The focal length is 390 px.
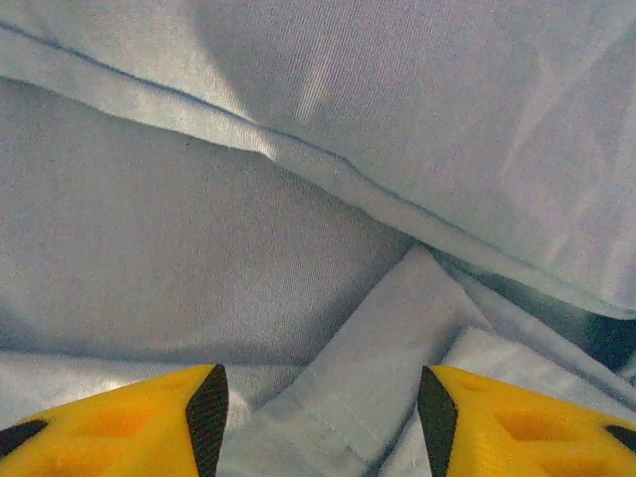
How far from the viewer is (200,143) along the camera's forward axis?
0.102 m

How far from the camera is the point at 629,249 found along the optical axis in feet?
0.389

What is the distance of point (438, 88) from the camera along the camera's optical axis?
103 millimetres

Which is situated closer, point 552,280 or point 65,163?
point 65,163

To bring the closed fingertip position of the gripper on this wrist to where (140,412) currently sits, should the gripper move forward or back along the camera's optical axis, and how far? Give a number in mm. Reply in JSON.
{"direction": "back", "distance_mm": 25}

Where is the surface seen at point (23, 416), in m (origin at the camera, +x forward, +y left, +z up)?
(0.117, 0.089, -0.054)

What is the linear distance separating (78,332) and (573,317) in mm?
163

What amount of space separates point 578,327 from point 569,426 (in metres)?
0.093

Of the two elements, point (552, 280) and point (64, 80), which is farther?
point (552, 280)

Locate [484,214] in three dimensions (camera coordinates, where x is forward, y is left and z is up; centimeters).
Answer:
(11.0, -4.7, 0.7)

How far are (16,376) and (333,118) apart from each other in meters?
0.118

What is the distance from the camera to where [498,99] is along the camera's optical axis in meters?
0.105

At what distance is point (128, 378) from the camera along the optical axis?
0.382 feet

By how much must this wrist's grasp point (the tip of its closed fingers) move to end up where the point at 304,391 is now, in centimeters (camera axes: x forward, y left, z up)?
(2.6, 0.5, -1.8)

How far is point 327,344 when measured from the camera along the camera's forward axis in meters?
0.119

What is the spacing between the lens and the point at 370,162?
107 mm

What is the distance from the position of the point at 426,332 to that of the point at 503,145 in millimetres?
62

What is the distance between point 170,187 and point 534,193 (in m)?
0.102

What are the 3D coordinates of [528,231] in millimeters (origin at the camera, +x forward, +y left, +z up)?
(113, -61, 2)

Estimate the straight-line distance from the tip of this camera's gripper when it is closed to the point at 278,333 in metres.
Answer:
0.026

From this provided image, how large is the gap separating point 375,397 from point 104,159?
0.106 m

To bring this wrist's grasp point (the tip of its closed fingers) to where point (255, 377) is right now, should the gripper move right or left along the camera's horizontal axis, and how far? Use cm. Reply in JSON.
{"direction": "left", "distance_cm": 2.0}

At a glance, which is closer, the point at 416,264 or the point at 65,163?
the point at 65,163

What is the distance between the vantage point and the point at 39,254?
0.106m

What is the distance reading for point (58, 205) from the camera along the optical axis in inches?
4.06
